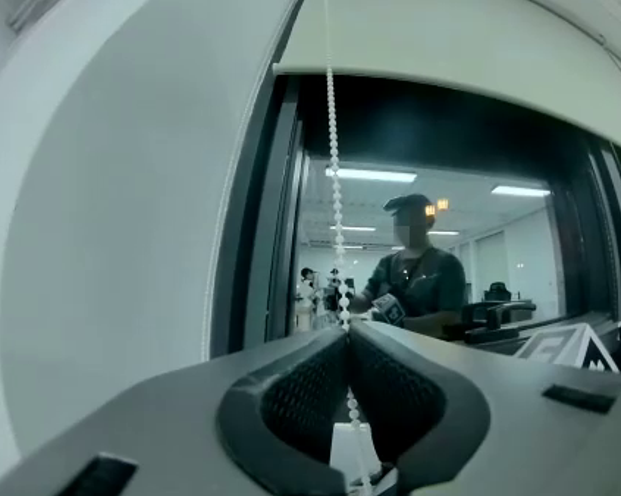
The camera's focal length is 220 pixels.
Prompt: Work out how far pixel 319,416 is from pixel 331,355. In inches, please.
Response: around 1.0 in

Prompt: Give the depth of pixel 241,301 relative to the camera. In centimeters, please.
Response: around 30.7 cm

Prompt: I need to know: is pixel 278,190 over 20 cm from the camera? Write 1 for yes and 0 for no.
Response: 1

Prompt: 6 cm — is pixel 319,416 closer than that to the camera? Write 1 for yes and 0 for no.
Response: 0

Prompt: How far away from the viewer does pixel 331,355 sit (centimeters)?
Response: around 9.3 cm

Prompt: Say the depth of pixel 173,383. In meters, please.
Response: around 0.059 m

